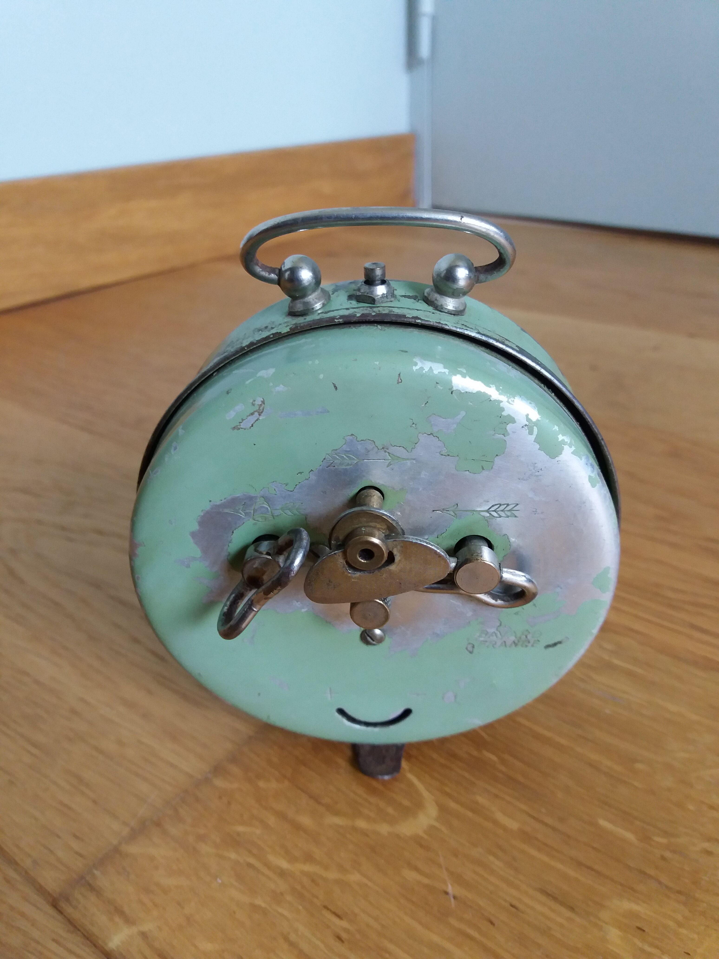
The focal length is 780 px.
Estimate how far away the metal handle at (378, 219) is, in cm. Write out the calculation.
Edge pixels: (240, 246), (514, 244)
Actual size ≈ 4.7 cm
Size in the image = √((514 − 240)² + (246 − 244)²) = 274 px
Distance from the camera = focal length × actual size ÷ size in the image = 780 × 4.7 ÷ 274 = 13.4 cm
